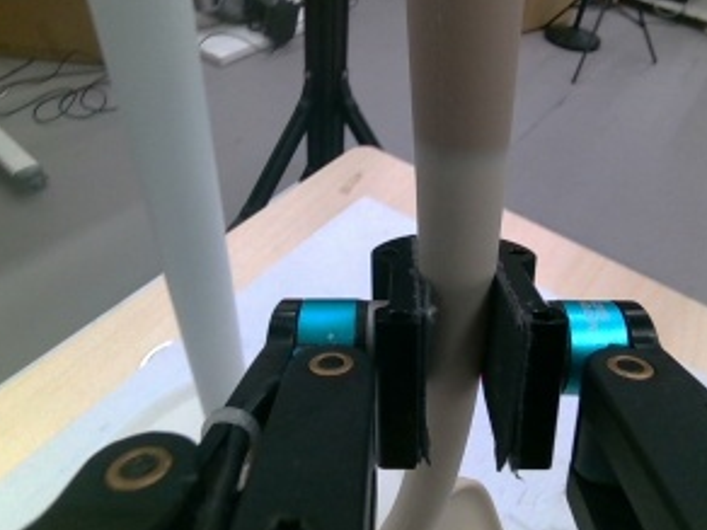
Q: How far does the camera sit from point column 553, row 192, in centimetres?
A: Roughly 162.8 centimetres.
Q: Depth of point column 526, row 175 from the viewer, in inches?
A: Roughly 66.5 inches.
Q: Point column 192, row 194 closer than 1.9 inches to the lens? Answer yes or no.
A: No.
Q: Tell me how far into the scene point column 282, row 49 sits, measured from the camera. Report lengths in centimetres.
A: Roughly 220.8 centimetres.
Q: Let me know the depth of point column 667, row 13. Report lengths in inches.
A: Roughly 111.8 inches.
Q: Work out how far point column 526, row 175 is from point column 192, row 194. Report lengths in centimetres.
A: Roughly 171.3 centimetres.
